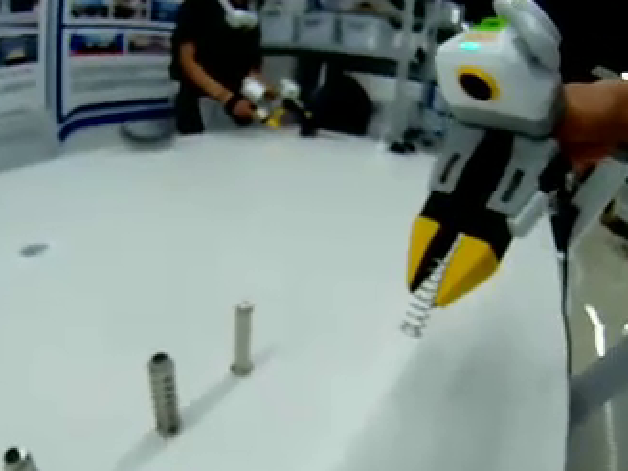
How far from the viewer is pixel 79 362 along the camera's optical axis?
0.259 meters

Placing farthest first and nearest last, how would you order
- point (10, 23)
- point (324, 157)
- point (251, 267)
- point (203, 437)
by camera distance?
point (10, 23) > point (324, 157) > point (251, 267) > point (203, 437)

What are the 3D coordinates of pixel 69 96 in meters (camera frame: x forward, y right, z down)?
(1.921, -1.318, -0.867)

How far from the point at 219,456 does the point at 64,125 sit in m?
2.335

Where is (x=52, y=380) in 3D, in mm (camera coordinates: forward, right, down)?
(237, -190, 98)

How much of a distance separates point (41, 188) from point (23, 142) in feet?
1.117

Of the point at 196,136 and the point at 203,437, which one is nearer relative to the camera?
the point at 203,437

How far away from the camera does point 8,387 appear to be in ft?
0.717

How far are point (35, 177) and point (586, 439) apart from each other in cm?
106.4

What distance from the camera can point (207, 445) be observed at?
0.706 feet

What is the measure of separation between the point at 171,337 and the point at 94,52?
7.622ft

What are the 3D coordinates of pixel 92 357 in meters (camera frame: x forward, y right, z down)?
(0.269, -0.170, 0.089)

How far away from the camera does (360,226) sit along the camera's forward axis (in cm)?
63.4

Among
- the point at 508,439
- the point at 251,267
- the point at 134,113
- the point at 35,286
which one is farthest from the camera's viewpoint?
the point at 134,113

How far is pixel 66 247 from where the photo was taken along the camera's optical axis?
440 mm

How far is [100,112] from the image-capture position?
213.9cm

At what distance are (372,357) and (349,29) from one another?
2.569 meters

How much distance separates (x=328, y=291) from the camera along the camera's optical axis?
0.420 metres

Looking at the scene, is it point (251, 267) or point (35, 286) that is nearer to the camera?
point (35, 286)

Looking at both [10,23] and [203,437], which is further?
[10,23]

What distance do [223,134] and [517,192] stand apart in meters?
1.326

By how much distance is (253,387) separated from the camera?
0.270 metres

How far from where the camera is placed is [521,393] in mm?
308
